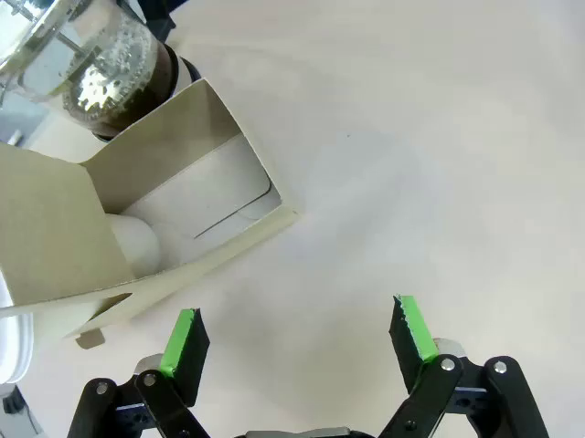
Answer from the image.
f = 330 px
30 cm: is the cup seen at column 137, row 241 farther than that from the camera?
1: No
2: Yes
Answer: 1
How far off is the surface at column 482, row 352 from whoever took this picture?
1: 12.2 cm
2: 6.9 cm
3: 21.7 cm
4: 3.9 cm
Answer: 3
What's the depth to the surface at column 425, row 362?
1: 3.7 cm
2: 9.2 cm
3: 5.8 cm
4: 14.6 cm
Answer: 2
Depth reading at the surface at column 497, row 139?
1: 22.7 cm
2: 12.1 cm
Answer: 1
